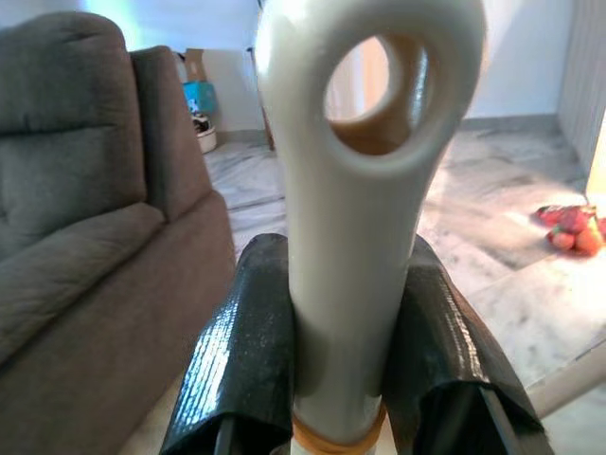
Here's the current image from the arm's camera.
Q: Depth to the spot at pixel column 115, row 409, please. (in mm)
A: 801
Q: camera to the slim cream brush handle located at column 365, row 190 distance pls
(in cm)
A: 7.1
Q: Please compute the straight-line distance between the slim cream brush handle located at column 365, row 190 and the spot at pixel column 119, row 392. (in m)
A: 0.907
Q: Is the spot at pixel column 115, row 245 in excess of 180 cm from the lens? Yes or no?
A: no
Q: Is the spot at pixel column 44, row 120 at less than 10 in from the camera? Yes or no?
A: no
